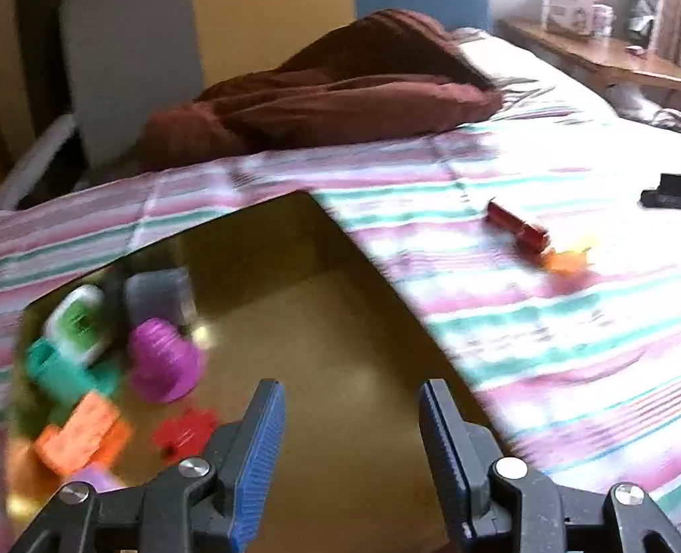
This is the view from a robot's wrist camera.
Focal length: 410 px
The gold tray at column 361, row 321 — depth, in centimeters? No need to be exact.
About 30 cm from the camera.
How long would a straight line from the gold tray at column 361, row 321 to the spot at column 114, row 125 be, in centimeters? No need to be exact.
roughly 95 cm
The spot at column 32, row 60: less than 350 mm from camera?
no
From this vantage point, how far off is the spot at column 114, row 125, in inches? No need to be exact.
I'd estimate 36 in.
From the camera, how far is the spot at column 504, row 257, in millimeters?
Looks like 349 mm.
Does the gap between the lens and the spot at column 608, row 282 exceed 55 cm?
no
